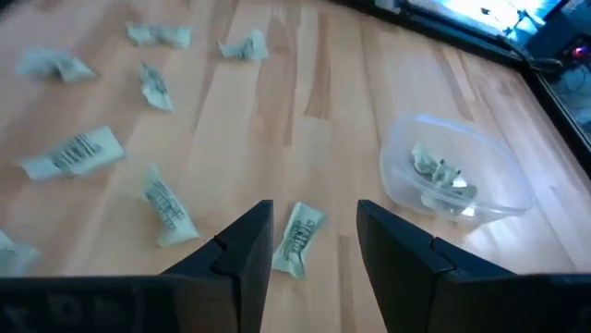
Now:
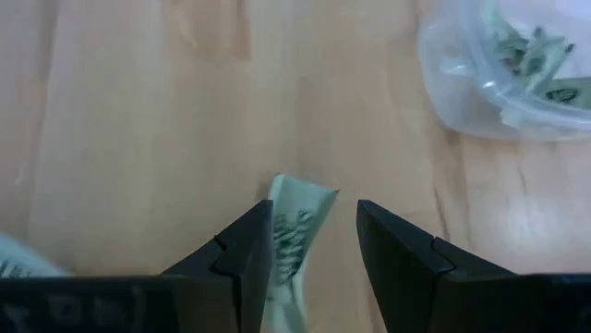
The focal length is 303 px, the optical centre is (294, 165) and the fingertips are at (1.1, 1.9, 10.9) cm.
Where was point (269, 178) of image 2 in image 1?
[292, 204]
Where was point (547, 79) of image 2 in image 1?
[446, 184]
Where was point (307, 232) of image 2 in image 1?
[310, 232]
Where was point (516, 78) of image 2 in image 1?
[429, 181]
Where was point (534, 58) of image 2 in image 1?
[439, 174]
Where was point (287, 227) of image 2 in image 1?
[301, 226]
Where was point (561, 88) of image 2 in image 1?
[455, 191]
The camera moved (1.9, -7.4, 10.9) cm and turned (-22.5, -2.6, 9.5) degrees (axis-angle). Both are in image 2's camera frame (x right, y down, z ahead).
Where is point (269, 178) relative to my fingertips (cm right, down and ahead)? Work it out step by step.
In image 1: (292, 204)
Lens distortion: small
With the camera's turn undone = (292, 204) rotated by (22.5, 2.6, -9.5) degrees = (302, 82)
Disparity in y = 82 − 178 = -96 px
Pixels from centre = 82 − 165 = -83 px
Depth = (focal length × move down − pixels from centre × move ahead) ÷ disparity = (303 × (-7.4) − (-83) × 10.9) ÷ (-96) = (-2242.2 − (-904.7)) ÷ (-96) = -1337.5 ÷ (-96) = 13.9 cm
Right of the camera = (x − centre x) × depth ÷ focal length = (269 − 294) × 13.9 ÷ 303 = -1.1 cm
Down from the camera = (y − centre y) × depth ÷ focal length = (178 − 165) × 13.9 ÷ 303 = 0.6 cm
From the fingertips = (right, down, depth) − fingertips = (-1.1, 0.6, 13.9) − (1.1, 1.9, 10.9) = (-2.2, -1.3, 3.0) cm
Between the fingers? no
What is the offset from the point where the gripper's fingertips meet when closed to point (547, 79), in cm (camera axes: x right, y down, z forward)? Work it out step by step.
In image 1: (446, 184)
Lens distortion: small
With the camera's turn undone = (446, 184) rotated by (22.5, 2.6, -9.5) degrees = (466, 30)
Disparity in x = 466 − 547 = -81 px
Pixels from centre = 466 − 294 = 172 px
Depth = (focal length × move right − pixels from centre × move ahead) ÷ disparity = (303 × 1.9 − 172 × 10.9) ÷ (-81) = (575.7 − 1874.8) ÷ (-81) = -1299.1 ÷ (-81) = 16.0 cm
Right of the camera ≈ 13.6 cm
Down from the camera ≈ -4.6 cm
From the fingertips = (right, down, depth) − fingertips = (13.6, -4.6, 16.0) − (1.1, 1.9, 10.9) = (12.5, -6.5, 5.1) cm
Between the fingers? no
